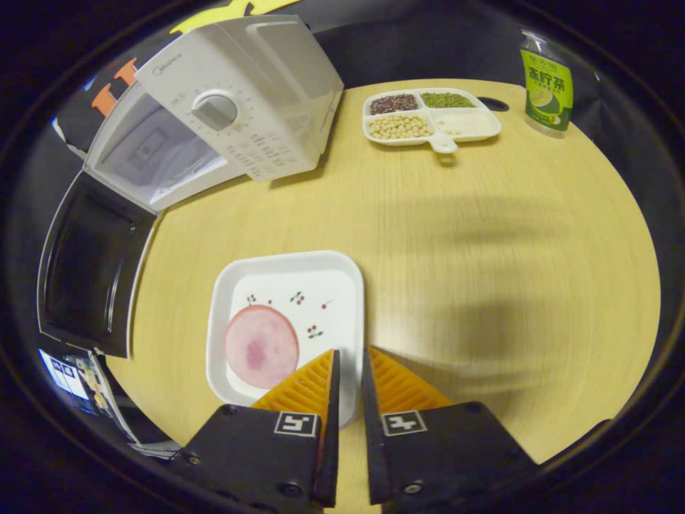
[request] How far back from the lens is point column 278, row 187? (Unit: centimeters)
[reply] 25.6 cm
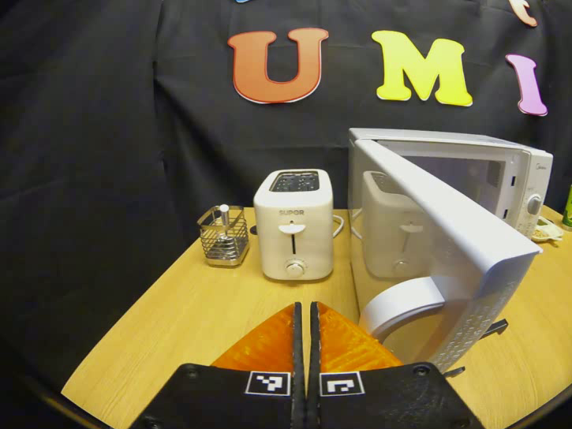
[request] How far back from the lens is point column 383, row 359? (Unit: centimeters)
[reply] 7.9 cm
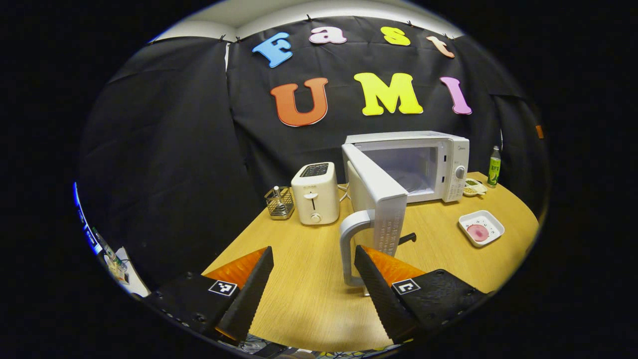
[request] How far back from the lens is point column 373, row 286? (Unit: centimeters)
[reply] 8.7 cm
